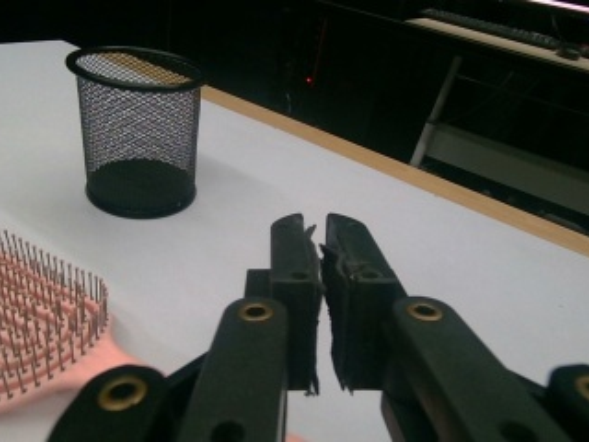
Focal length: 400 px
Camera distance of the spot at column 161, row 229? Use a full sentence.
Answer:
The spot at column 161, row 229 has a depth from the camera of 11.0 inches.
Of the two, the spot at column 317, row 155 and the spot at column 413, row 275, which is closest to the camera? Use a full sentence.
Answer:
Measured from the camera, the closer of the spot at column 317, row 155 and the spot at column 413, row 275 is the spot at column 413, row 275.
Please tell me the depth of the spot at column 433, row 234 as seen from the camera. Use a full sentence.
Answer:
The spot at column 433, row 234 has a depth from the camera of 13.7 inches.
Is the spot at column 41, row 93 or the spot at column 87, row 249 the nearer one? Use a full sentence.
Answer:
Weighing the spot at column 41, row 93 against the spot at column 87, row 249 for camera distance, the nearer is the spot at column 87, row 249.
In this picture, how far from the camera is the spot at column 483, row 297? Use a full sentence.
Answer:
The spot at column 483, row 297 has a depth from the camera of 11.4 inches.
